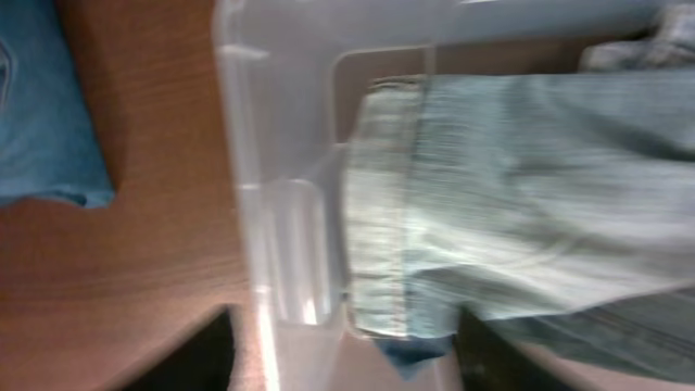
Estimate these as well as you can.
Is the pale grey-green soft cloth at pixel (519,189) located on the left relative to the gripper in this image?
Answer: No
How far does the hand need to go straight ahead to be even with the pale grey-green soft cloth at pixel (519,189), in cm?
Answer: About 8.8 centimetres along the axis.
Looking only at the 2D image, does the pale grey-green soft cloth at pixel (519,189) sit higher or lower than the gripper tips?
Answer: In the 2D image, the pale grey-green soft cloth at pixel (519,189) appears higher than the gripper tips.
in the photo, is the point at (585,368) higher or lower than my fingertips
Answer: The point at (585,368) is lower in the photo.
